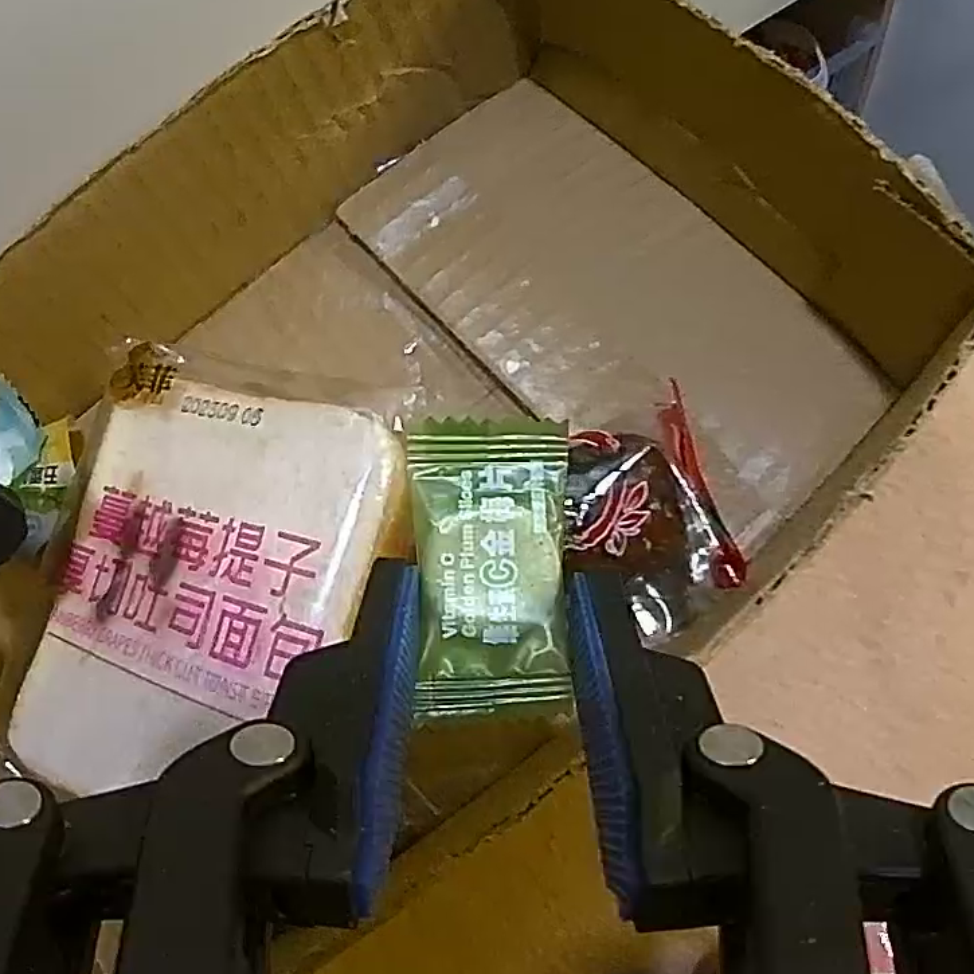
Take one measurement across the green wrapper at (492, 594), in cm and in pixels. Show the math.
Real size ≈ 4.3 cm
Edge pixels: (485, 422), (497, 708)
Size in pixels = √((497 - 485)² + (708 - 422)²) = 286 px
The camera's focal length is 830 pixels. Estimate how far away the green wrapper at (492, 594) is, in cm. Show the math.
Distance from the camera = focal length × real size / size in pixels = 830 × 4.3 / 286 = 12.5 cm
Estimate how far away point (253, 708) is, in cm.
14.9
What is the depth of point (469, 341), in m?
0.219
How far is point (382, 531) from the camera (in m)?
0.168
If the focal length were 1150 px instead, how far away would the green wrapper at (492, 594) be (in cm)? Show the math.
Distance from the camera = focal length × real size / size in pixels = 1150 × 4.3 / 286 = 17.3 cm
